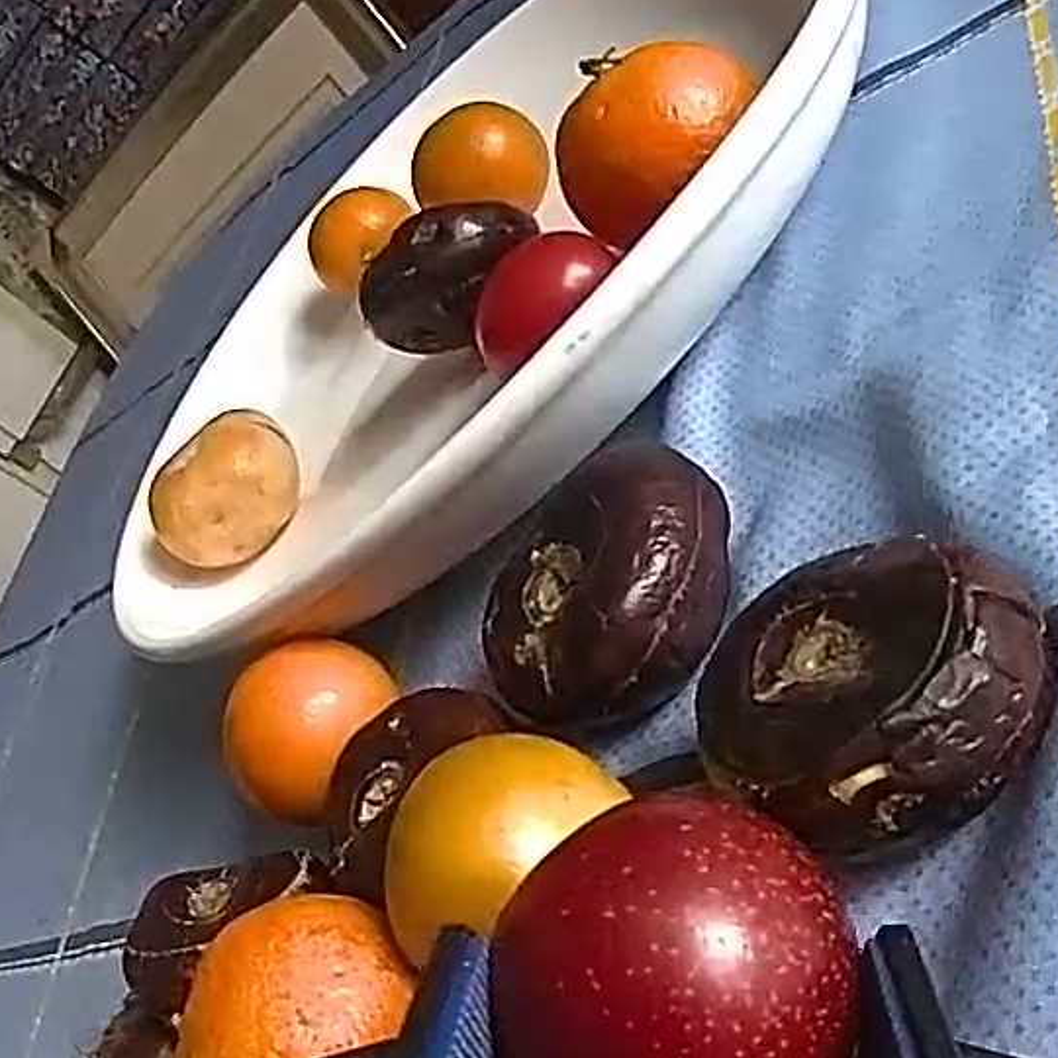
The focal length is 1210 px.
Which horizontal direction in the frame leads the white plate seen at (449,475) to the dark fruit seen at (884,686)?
Right.

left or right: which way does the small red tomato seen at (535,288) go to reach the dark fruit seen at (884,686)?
Right.

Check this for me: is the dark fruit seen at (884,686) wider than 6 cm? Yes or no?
No.

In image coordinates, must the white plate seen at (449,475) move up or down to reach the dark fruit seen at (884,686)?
Down.

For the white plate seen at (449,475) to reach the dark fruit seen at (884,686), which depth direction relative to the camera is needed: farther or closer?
Closer.

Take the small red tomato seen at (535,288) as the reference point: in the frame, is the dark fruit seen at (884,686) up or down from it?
Down.

